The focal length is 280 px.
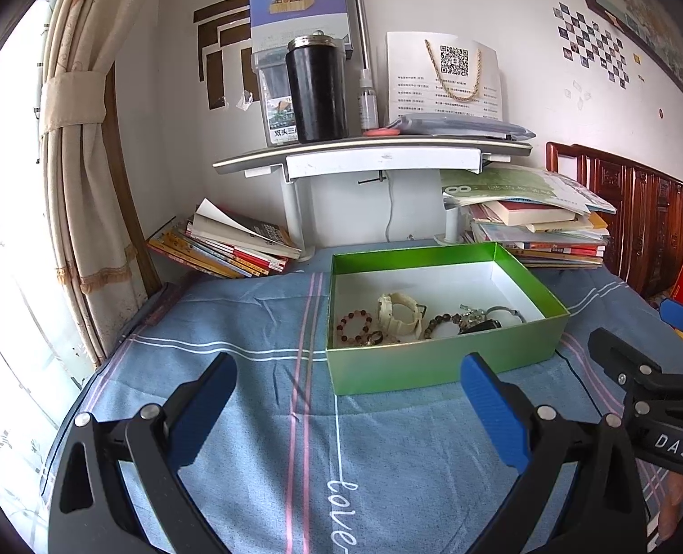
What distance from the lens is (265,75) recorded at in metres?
0.354

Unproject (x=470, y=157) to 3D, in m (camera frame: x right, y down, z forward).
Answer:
(0.163, -0.152, 0.300)

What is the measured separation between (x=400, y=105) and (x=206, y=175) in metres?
0.461

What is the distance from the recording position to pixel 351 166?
313 mm

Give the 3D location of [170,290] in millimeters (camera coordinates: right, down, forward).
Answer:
(-365, 28, 510)

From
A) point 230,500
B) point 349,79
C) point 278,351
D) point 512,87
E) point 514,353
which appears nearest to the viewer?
point 230,500

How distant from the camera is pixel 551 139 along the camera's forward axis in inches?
20.57

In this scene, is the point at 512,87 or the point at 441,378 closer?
the point at 441,378

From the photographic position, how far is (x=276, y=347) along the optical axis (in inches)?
14.09

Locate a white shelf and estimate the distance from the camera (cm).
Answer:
(375, 155), 30.5 cm

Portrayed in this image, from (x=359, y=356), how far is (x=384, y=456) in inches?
3.92

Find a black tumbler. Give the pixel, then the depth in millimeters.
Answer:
(316, 90), 301 millimeters

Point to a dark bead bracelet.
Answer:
(438, 325)

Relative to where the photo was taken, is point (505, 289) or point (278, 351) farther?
point (505, 289)

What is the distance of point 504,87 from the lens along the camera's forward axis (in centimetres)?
47.1

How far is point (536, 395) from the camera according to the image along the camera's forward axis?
0.230 m

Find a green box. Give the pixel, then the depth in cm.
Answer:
(438, 366), 25.7 cm

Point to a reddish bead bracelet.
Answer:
(354, 328)

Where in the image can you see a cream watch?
[399,312]

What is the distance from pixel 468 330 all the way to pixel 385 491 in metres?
0.223

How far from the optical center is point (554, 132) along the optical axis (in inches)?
20.06

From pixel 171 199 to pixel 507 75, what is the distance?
0.895 metres

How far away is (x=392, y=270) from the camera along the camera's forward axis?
0.431 meters
